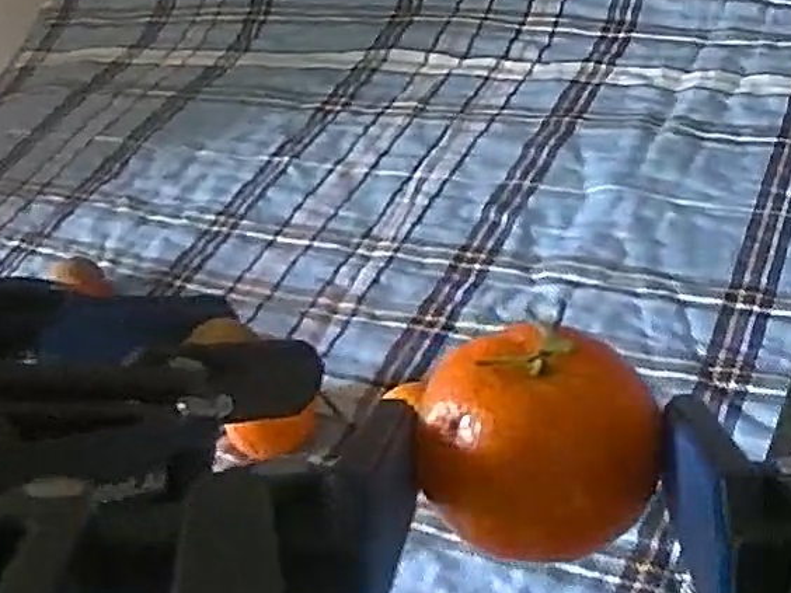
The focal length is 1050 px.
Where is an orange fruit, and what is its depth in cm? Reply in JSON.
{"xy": [535, 442], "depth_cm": 12.6}
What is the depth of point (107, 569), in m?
0.079
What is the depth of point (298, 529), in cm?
9.0
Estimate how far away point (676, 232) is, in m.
0.380
